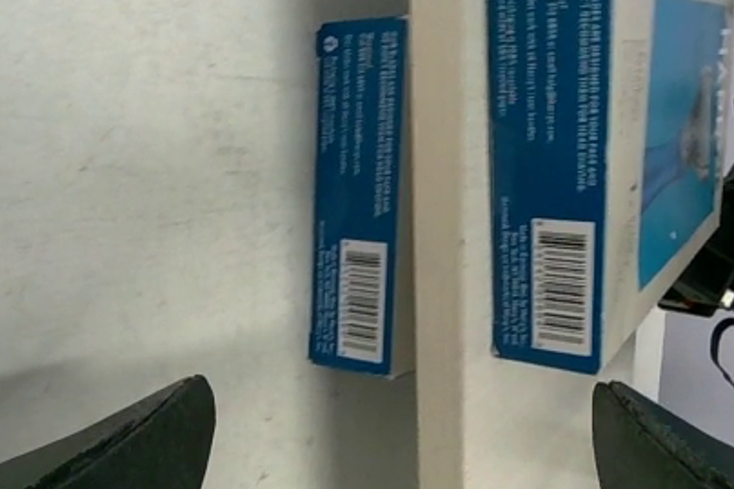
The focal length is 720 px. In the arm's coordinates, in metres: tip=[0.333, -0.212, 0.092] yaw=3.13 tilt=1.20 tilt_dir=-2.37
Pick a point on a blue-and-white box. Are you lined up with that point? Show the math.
Blue-and-white box: at (607, 29)
Going straight down, the gripper lands at: (155, 349)
Gap right in the image ≈ 0.057 m
Gap up in the image ≈ 0.081 m
Image right, in the arm's axes = (cos(yaw), sin(yaw)) = (cos(3.13), sin(3.13)) = (-1.000, 0.012)
Image up, in the arm's axes = (-sin(yaw), cos(yaw)) = (-0.012, -1.000)
Move = gap right · image right + gap up · image up = 0.057 · (-1.000, 0.012) + 0.081 · (-0.012, -1.000) = (-0.058, -0.080) m
New position = tip + move = (0.333, -0.212) + (-0.058, -0.080) = (0.275, -0.292) m
Distance to move = √((-0.058)² + (-0.080)²) = 0.099 m
Lined up (within 0.02 m)? 0.099 ≥ 0.02, so no
